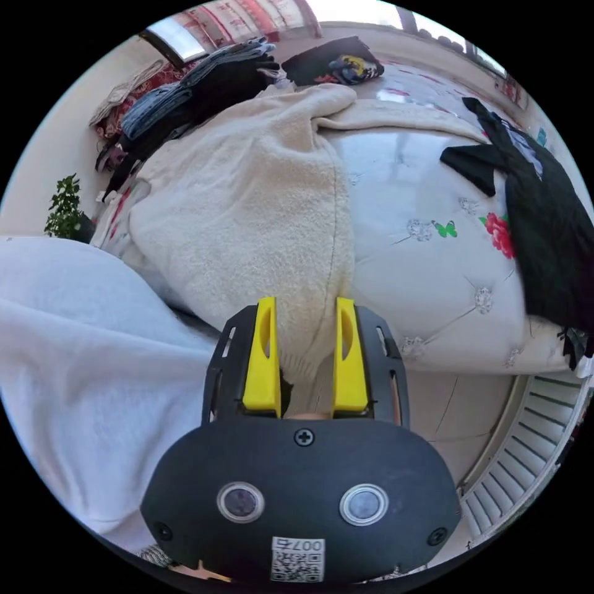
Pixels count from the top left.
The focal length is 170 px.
Input: What's the z-distance of the point at <440, 336> from the camera? No need to be exact. Say it as you would aloud.
Output: Six inches
Input: Any idea how far the point at <276, 440> is from the point at <440, 336>? No need to be exact. Say it as you would aloud.
Output: Seven inches
Input: which is nearer, the point at <154, 199> or the point at <276, 440>
Output: The point at <276, 440>
Input: Of the two, the point at <369, 338> and the point at <418, 330>, which one is farther back?
Output: The point at <418, 330>
Input: Quick sanity check: the point at <268, 386> more than 3.4 inches out from the camera? Yes or no?
Output: No
